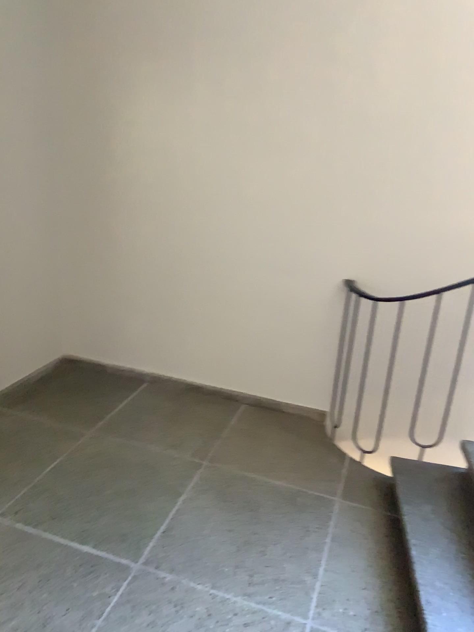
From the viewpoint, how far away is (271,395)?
3.27 metres

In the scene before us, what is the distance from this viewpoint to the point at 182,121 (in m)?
2.95

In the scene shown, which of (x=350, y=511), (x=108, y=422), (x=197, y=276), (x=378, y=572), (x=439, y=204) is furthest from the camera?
(x=197, y=276)

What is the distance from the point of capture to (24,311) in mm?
3186

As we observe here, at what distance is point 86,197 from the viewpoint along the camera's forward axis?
10.8 feet

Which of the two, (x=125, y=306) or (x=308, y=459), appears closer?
(x=308, y=459)

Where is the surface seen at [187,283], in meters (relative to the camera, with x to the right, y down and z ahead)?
(-0.30, -0.15, 3.23)

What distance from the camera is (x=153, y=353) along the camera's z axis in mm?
3443

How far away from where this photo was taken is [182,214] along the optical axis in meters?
3.11

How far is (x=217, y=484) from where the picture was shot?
99.6 inches

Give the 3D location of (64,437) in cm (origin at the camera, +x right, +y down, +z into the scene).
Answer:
(-91, 68, 279)

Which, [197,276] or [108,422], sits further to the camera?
[197,276]

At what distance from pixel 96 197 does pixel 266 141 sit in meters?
1.14

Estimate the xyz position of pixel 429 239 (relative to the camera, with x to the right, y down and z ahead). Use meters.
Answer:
(1.01, -0.36, 2.72)

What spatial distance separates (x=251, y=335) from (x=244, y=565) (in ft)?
4.65

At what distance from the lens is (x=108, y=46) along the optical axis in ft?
9.72

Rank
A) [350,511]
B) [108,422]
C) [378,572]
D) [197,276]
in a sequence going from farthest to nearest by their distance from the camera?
[197,276], [108,422], [350,511], [378,572]

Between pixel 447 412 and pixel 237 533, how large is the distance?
1.32m

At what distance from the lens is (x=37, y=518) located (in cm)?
221

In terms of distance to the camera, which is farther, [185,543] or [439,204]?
[439,204]

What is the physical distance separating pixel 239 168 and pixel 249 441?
5.01 ft

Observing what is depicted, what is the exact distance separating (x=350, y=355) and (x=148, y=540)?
1.50m

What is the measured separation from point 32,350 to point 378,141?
94.4 inches
